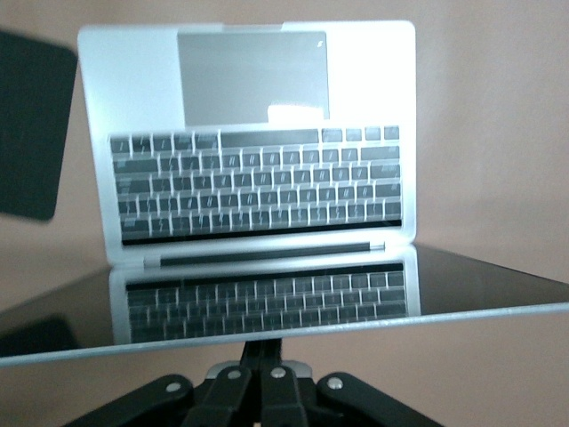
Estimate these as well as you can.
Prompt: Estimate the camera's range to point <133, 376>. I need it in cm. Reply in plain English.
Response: The distance from the camera to point <133, 376> is 34.7 cm.

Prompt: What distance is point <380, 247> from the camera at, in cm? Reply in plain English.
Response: Point <380, 247> has a depth from the camera of 35.0 cm.

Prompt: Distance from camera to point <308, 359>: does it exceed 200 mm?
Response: Yes

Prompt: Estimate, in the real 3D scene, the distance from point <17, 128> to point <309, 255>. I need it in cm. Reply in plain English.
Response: The distance from point <17, 128> to point <309, 255> is 29.2 cm.

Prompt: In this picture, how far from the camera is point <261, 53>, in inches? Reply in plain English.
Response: Point <261, 53> lies at roughly 12.3 in from the camera.

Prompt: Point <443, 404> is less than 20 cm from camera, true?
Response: No

